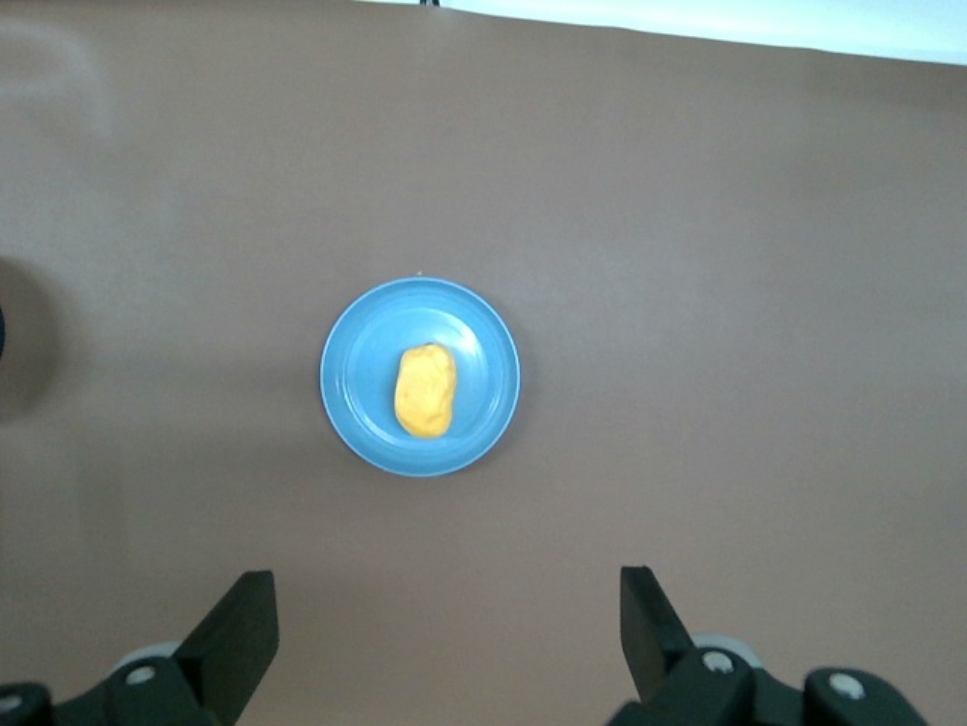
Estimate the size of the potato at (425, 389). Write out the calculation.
Actual span ≈ 8.8 cm
Opposite edges: (419, 436), (431, 344)
Span in pixels = √((431 - 419)² + (436 - 344)²) = 93 px
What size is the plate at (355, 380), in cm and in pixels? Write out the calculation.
Actual span ≈ 19.9 cm
Opposite edges: (319, 377), (520, 377)
Span in pixels = 520 - 319 = 201 px
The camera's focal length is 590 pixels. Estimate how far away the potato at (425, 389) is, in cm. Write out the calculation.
Distance = focal length × actual span / span in pixels = 590 × 8.8 / 93 = 55.8 cm
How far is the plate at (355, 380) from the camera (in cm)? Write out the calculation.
Distance = focal length × actual span / span in pixels = 590 × 19.9 / 201 = 58.4 cm
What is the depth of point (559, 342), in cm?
59.6
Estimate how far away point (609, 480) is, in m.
0.60
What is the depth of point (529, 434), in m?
0.60
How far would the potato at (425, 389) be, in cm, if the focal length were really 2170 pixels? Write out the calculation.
Distance = focal length × actual span / span in pixels = 2170 × 8.8 / 93 = 205.3 cm
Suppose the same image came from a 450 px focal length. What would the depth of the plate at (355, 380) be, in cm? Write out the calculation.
Distance = focal length × actual span / span in pixels = 450 × 19.9 / 201 = 44.6 cm
